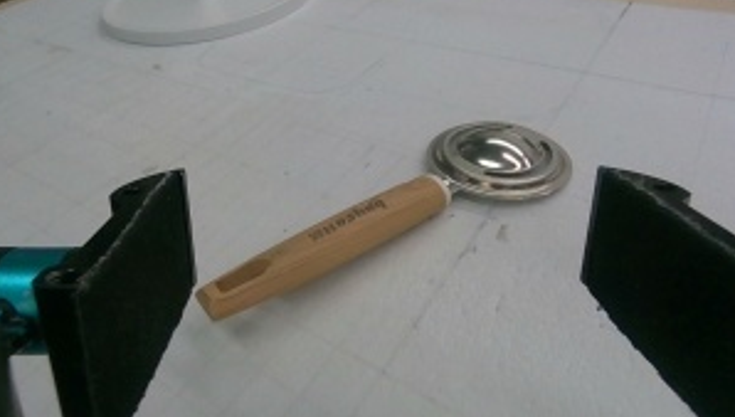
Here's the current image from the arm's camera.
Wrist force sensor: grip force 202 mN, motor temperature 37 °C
Input: Which of the two, the spoon at pixel (366, 228) or pixel (154, 50), is further from the camera? Tell me briefly.
Output: Pixel (154, 50), I'd say.
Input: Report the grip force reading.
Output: 202 mN
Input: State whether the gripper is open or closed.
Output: The gripper is open.
Input: Of the two, pixel (287, 225) and pixel (171, 90), which is closest to the camera? Tell me briefly.
Output: Pixel (287, 225) is nearer the lens.
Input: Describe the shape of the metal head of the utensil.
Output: It is round, with a shallow bowl in the middle.
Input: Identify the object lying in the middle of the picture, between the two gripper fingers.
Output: It is a kitchen utensil with a wooden handle and a metal head, which looks like an egg separator.
Input: Which would the camera see as farther away: pixel (400, 18) or pixel (314, 388)? Tell me briefly.
Output: Pixel (400, 18) sits farther back.
